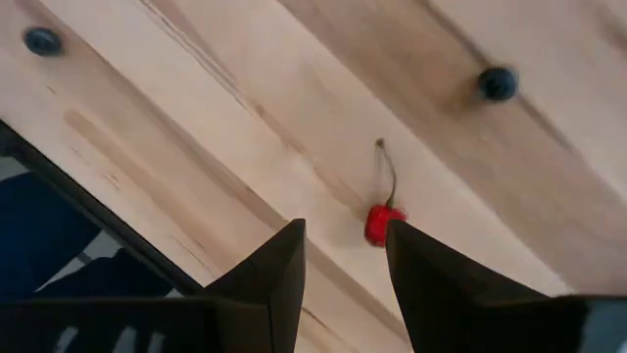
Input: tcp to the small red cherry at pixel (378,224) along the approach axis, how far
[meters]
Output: 0.050 m.
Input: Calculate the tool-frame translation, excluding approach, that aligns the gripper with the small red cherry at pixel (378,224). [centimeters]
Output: Shift 2.0 cm right and 2.5 cm down.
